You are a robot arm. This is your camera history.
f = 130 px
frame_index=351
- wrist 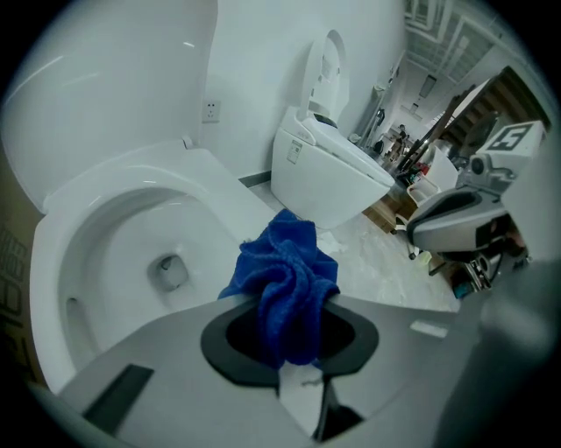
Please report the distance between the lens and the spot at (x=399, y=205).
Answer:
approximately 44.1 inches
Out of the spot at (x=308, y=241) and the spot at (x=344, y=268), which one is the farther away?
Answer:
the spot at (x=344, y=268)
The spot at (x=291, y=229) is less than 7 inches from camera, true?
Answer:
yep
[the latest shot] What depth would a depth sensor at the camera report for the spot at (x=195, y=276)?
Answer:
approximately 10.0 inches
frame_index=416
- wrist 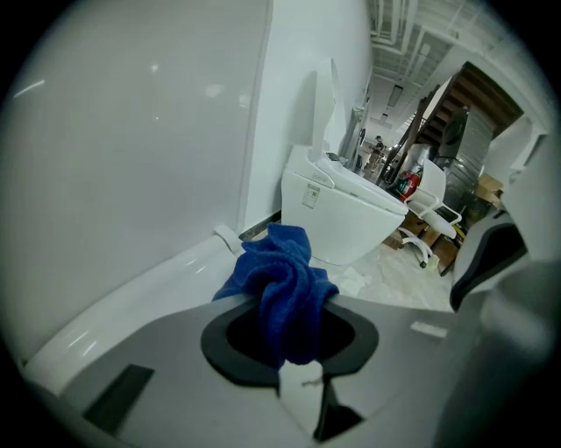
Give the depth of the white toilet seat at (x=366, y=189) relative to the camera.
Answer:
approximately 18.7 inches
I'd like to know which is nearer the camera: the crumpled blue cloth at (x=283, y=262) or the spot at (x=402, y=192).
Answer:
the crumpled blue cloth at (x=283, y=262)
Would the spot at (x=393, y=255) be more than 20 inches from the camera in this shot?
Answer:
yep
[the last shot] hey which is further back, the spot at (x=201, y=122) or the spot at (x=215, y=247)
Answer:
the spot at (x=215, y=247)
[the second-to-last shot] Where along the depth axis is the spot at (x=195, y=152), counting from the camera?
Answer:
approximately 7.9 inches
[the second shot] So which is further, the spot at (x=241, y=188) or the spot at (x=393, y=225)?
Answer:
the spot at (x=393, y=225)
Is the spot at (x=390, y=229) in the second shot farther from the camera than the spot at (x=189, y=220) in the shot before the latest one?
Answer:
yep
